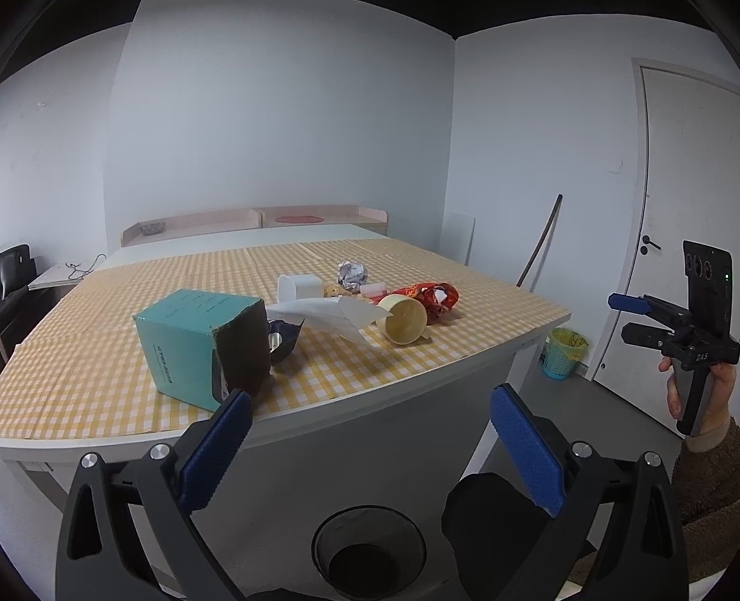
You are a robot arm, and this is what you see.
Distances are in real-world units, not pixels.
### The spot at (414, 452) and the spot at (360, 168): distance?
1.89 m

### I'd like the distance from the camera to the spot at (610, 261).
1.35 m

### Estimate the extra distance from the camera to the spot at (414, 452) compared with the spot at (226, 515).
0.38 m

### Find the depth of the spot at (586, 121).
1.24 m

